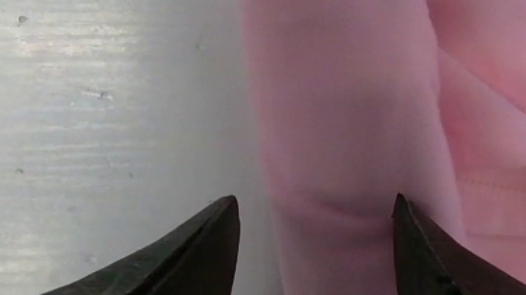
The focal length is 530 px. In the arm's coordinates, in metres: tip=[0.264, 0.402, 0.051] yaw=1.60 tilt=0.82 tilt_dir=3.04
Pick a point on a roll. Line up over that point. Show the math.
Roll: at (323, 97)
Spot straight below the gripper: (313, 211)
Error right in the picture ≈ 0.003 m
Error up in the picture ≈ 0.032 m
Picture right, in the arm's axes = (cos(yaw), sin(yaw)) = (cos(1.60), sin(1.60)) = (-0.029, 1.000)
Picture up, in the arm's axes = (-sin(yaw), cos(yaw)) = (-1.000, -0.029)
Move = error right × picture right + error up × picture up = 0.003 × (-0.029, 1.000) + 0.032 × (-1.000, -0.029) = (-0.032, 0.002) m
Target = tip + move = (0.264, 0.402) + (-0.032, 0.002) = (0.232, 0.404) m
Distance to move = √((-0.032)² + 0.002²) = 0.032 m
Lined up before moving (within 0.02 m)? 0.032 ≥ 0.02, so no
